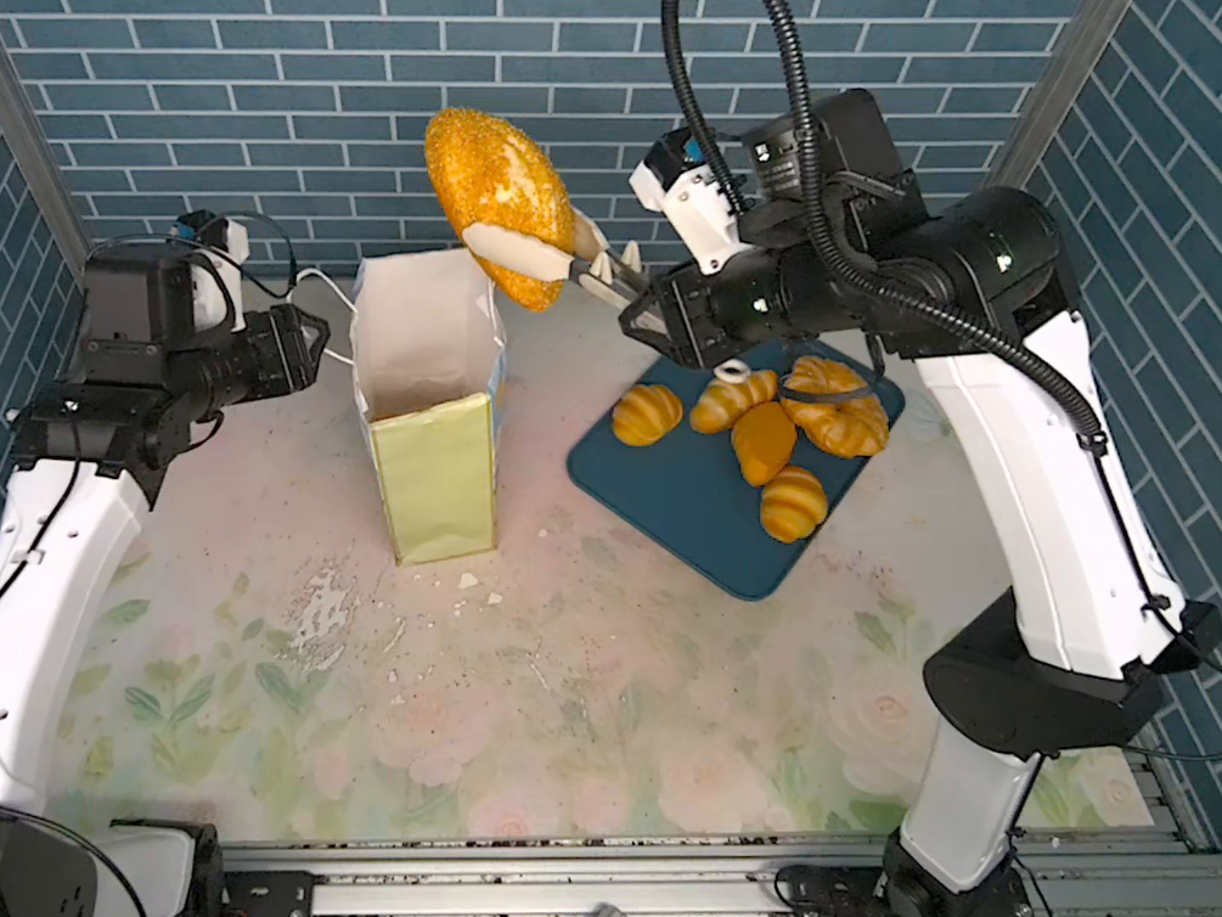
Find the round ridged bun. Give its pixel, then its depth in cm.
(646, 416), 104.8 cm
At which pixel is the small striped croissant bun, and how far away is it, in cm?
(795, 501), 97.8 cm
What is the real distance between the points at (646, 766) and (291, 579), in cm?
40.8
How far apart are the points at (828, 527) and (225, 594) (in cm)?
66.3
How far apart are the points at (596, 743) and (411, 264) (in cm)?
49.8
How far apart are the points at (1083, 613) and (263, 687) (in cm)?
71.4
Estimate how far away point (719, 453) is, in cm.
104.8
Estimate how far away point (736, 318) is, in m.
0.552
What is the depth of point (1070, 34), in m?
0.997
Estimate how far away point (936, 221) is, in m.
0.426
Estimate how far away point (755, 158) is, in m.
0.491
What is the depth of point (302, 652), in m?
0.910
